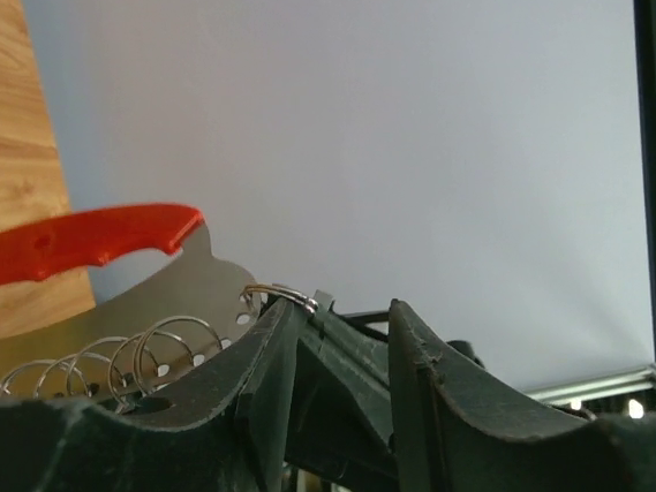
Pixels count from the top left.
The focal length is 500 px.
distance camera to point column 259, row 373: 3.9 inches.
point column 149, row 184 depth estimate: 32.1 inches.
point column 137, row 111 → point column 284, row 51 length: 9.9 inches.
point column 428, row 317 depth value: 34.1 inches.
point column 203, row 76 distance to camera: 31.2 inches.
